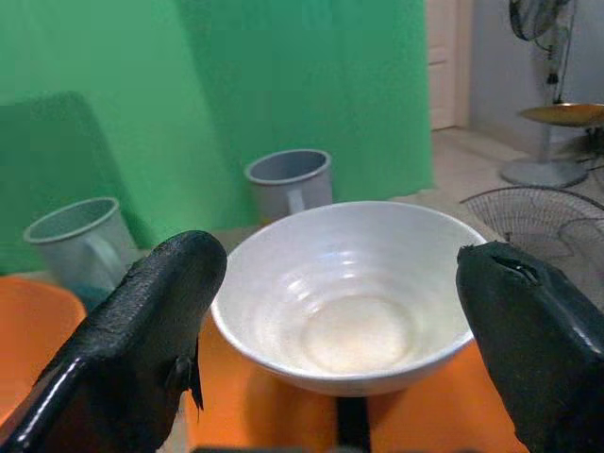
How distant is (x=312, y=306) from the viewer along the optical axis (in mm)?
270

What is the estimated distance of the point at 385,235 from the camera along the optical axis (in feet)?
0.891

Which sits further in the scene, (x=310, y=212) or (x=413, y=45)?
(x=413, y=45)

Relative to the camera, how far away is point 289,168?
0.401 metres

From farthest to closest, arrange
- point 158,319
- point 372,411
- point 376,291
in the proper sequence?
1. point 376,291
2. point 372,411
3. point 158,319

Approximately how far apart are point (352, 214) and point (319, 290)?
60 millimetres

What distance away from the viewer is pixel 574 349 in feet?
0.197

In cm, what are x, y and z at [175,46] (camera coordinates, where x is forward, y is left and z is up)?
(35.5, 11.8, 16.8)

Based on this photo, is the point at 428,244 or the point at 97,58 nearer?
the point at 428,244

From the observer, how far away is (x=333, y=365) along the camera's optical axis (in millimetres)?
224

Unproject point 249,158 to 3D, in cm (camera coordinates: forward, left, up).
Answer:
(40.6, 5.7, 7.4)

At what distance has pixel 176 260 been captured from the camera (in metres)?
0.076

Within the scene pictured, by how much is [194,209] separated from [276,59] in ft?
0.585

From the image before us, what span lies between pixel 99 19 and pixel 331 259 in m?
0.293

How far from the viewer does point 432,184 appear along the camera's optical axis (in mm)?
438

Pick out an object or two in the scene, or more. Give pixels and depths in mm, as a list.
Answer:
- bowl (350,293): 275 mm

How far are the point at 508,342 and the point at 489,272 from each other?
0.015 m

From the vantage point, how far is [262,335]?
0.230 meters
